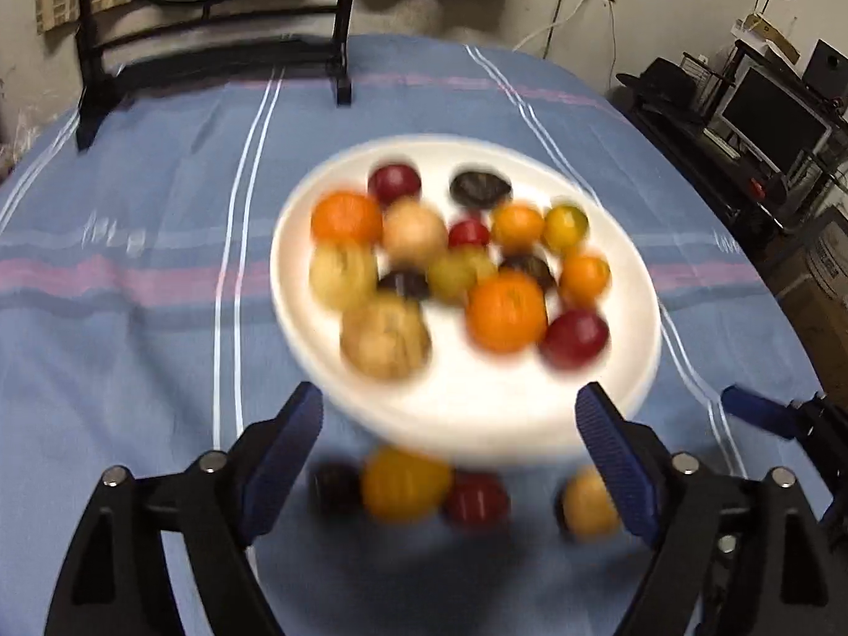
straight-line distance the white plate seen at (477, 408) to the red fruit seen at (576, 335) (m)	0.067
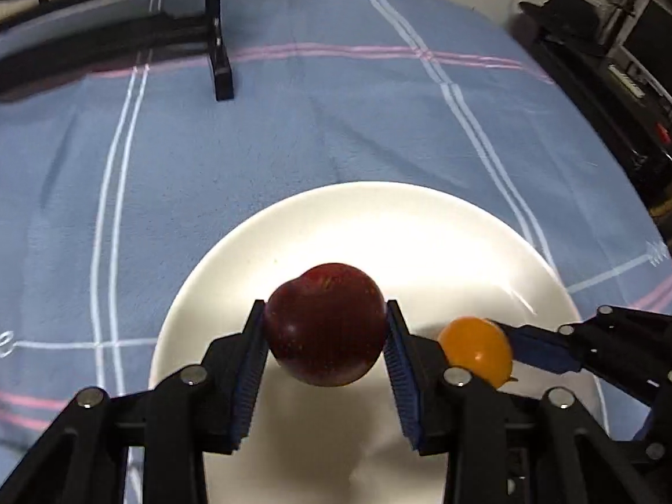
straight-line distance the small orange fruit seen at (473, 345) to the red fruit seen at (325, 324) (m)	0.082
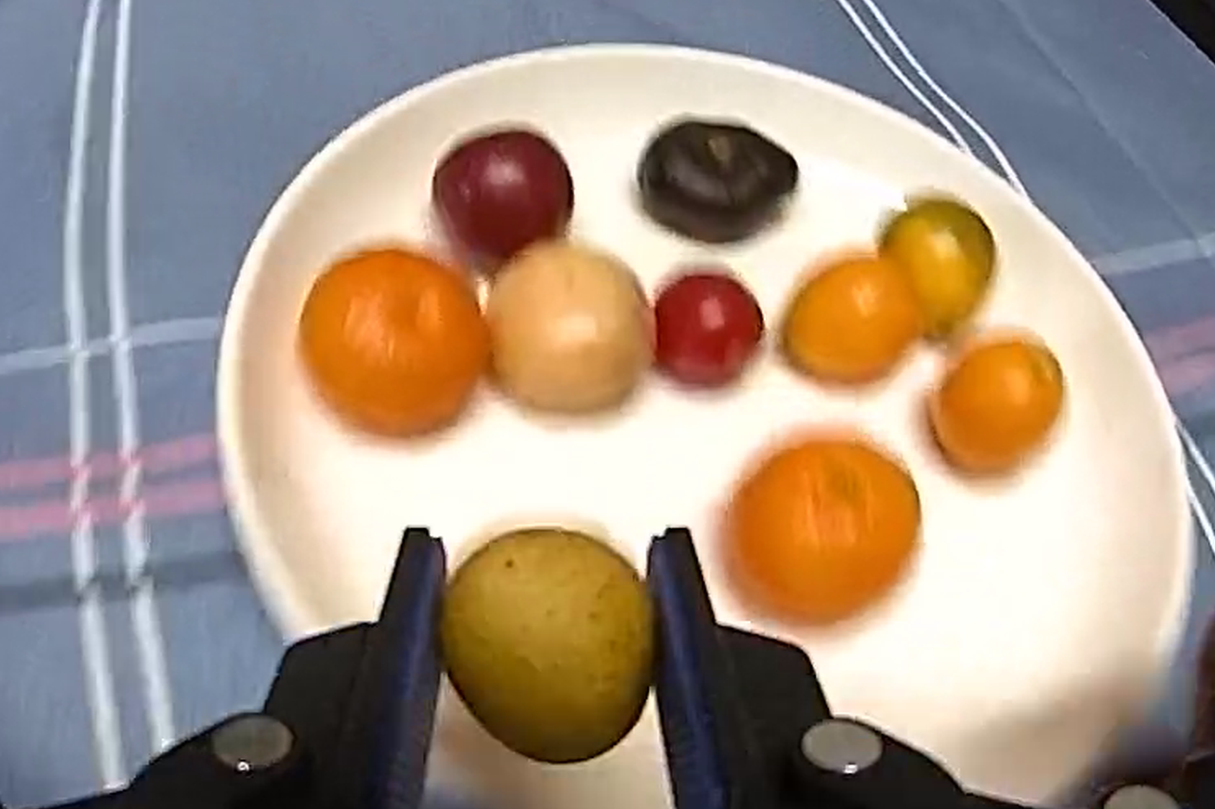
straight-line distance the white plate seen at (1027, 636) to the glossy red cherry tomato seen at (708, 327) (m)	0.116
